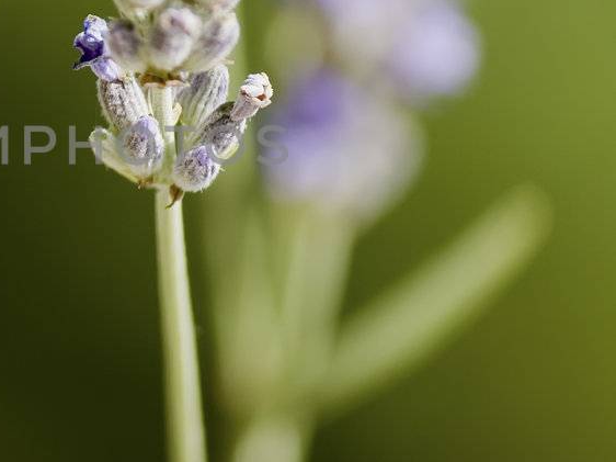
The lavender plant at (297, 275) sits 23 centimeters from the camera.
